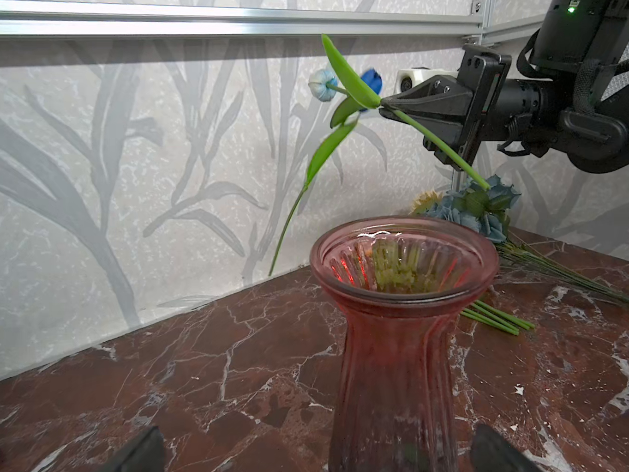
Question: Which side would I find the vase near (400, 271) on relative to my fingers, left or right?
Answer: Right, as far as I can tell.

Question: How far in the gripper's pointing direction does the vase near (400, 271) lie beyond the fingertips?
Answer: 0.124 m from the fingertips.

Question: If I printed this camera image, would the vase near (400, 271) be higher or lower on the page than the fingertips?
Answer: In the camera image, the vase near (400, 271) appears higher than the fingertips.

